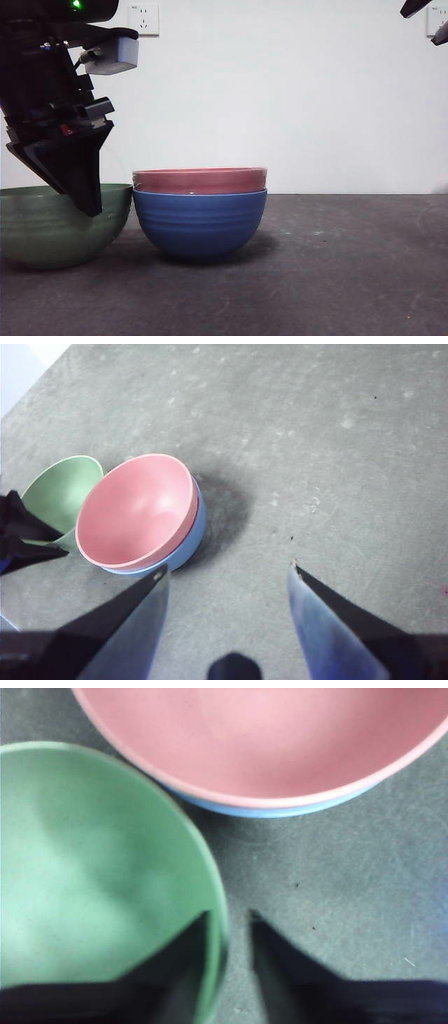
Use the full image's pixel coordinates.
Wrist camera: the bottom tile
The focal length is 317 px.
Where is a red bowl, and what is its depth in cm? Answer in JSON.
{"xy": [266, 737], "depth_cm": 18.6}
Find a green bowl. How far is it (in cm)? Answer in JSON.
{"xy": [91, 877], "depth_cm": 19.7}
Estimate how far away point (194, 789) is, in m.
0.10
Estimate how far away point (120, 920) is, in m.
0.20
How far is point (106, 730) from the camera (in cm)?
10.7
